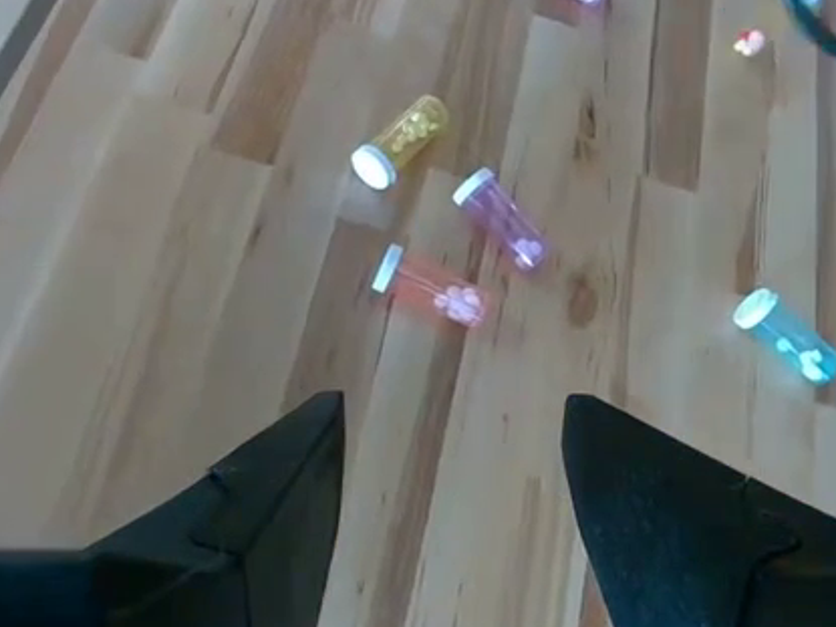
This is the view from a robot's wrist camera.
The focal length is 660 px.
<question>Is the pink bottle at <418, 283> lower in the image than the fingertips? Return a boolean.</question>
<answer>False.</answer>
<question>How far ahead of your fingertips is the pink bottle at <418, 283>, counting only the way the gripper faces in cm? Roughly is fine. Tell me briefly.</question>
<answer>Approx. 26 cm.</answer>
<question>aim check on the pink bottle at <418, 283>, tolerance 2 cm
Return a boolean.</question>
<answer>False</answer>
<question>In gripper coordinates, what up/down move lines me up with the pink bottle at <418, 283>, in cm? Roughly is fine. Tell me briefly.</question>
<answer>The gripper should go 6 cm down.</answer>
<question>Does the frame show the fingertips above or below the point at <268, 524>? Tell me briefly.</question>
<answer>In the frame, the fingertips are above the point at <268, 524>.</answer>
